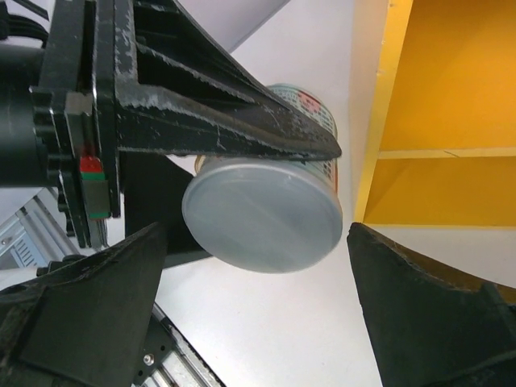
### Before I do anything, I need to know how wide the small pale-lidded can is. (in meters)
0.066 m

